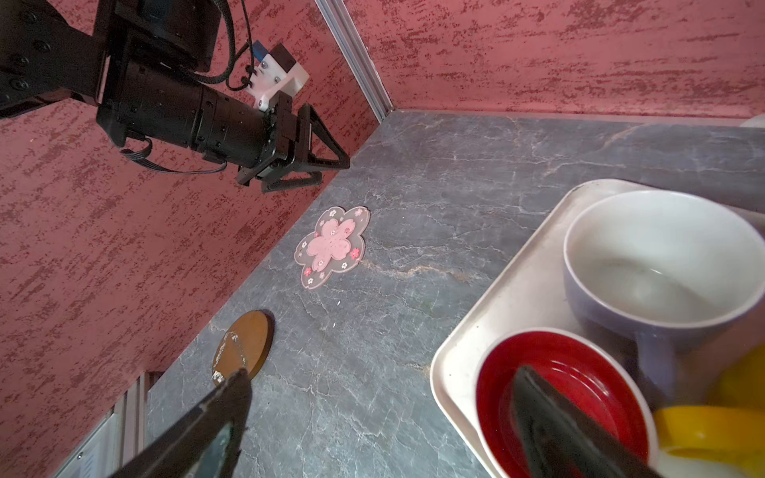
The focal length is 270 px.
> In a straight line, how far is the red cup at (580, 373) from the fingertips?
The red cup at (580, 373) sits 6.0 inches from the gripper's fingertips.
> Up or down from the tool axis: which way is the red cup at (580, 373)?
For pointing at the red cup at (580, 373), the required vertical shift in gripper coordinates is down.
